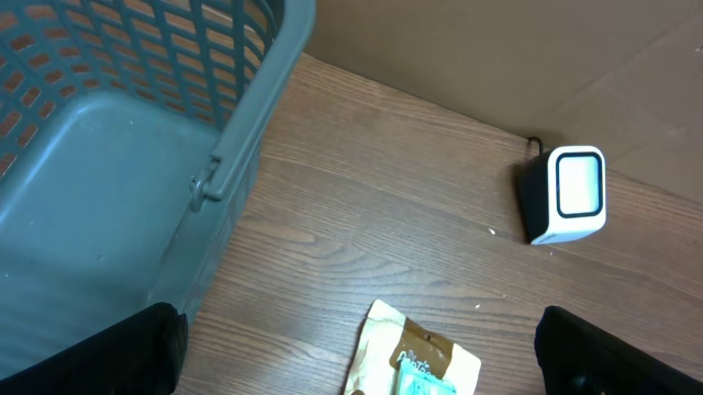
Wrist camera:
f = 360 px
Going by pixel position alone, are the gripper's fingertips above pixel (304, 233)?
No.
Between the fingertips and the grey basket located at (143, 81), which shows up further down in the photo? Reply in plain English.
The fingertips are further down in the photo.
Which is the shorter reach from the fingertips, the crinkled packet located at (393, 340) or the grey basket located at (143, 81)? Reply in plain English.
The crinkled packet is the closer one.
